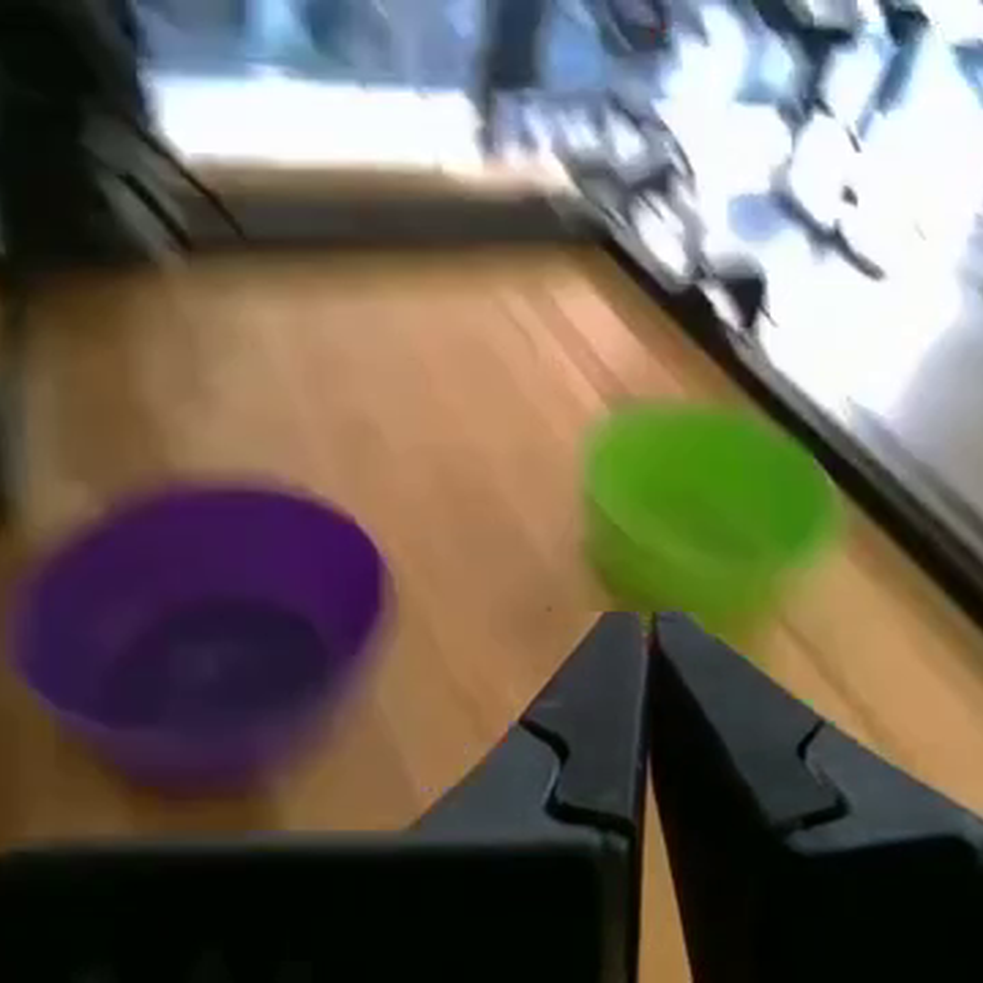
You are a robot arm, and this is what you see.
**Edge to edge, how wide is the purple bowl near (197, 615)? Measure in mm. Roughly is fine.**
around 116 mm

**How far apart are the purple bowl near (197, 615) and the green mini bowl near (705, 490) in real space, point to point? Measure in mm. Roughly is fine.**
around 243 mm

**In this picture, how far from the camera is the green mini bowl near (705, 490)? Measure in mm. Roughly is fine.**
around 447 mm

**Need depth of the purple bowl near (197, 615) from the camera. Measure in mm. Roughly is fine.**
around 339 mm

